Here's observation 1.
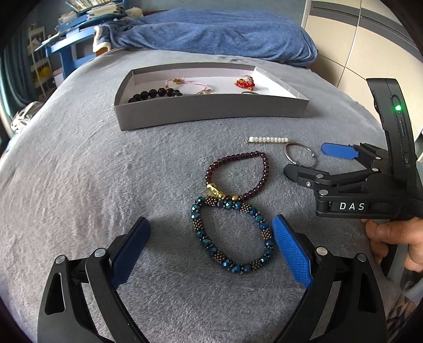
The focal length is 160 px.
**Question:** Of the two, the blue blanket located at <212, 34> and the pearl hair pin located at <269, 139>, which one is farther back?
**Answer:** blue blanket

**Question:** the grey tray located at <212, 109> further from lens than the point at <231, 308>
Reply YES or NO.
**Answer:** YES

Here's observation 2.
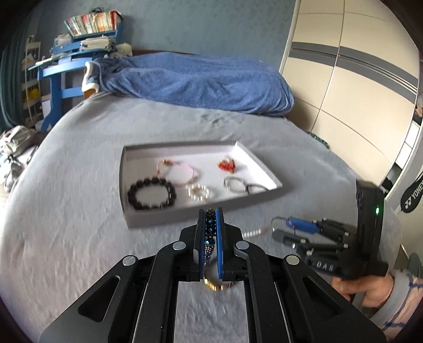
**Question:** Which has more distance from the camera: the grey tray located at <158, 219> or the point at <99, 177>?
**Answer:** point at <99, 177>

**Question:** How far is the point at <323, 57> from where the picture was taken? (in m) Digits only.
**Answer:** 1.028

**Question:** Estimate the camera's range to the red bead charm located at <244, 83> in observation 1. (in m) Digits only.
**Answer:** 0.283

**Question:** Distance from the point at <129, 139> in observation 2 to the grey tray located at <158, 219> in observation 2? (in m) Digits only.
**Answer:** 0.296

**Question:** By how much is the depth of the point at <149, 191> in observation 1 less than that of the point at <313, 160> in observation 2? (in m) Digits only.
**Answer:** 0.434

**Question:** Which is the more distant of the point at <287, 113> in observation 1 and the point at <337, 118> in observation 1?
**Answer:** point at <337, 118> in observation 1

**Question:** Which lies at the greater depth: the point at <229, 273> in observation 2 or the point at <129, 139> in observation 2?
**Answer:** point at <129, 139> in observation 2

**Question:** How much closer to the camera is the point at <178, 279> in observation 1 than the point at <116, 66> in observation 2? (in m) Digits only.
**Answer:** 0.647

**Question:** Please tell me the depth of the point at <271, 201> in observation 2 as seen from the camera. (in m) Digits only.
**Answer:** 0.316

